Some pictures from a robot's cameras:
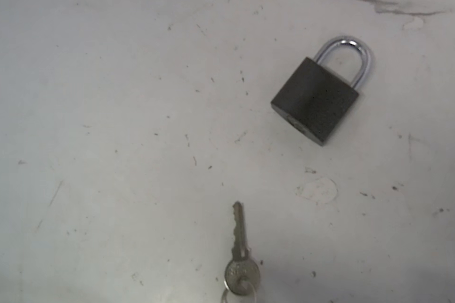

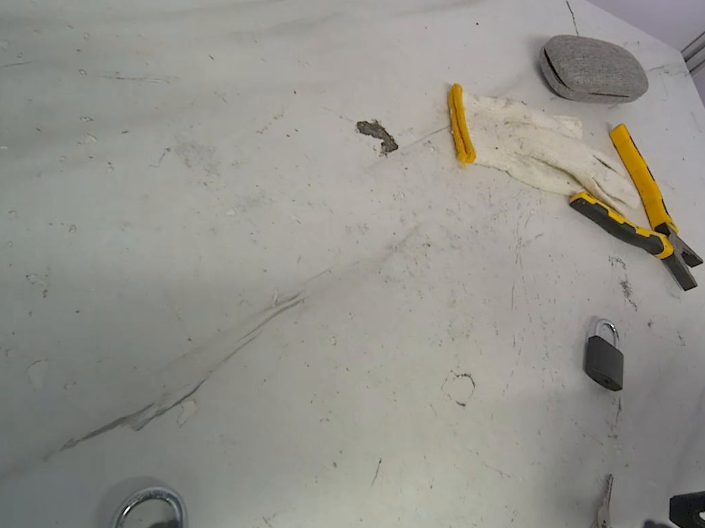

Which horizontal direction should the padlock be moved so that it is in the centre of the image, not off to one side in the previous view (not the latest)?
left
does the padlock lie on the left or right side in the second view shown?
left
